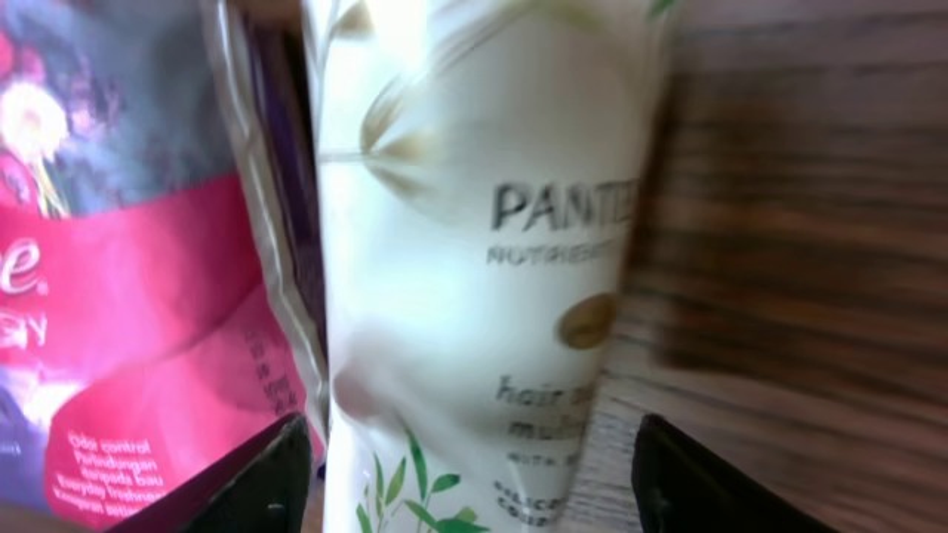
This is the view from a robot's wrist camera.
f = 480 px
Going by the hand-eye camera, the hand must shift toward the packet located at 485,98 up.
